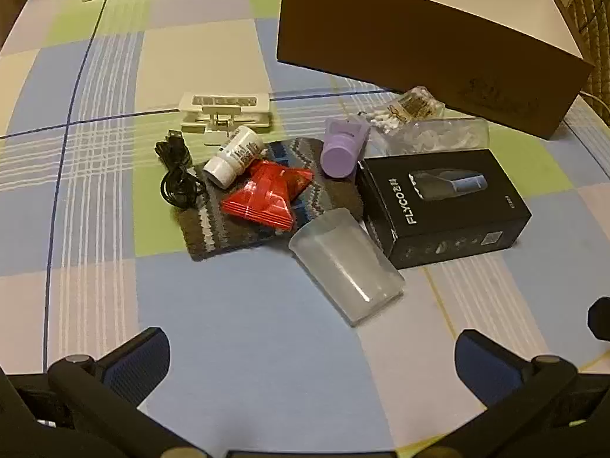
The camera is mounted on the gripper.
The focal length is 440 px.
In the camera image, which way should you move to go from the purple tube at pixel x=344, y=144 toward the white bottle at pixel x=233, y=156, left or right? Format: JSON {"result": "left"}
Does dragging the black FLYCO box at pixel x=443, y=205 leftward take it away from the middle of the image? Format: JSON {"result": "no"}
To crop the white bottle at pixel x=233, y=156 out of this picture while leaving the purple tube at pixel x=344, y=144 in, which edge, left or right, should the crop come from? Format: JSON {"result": "left"}
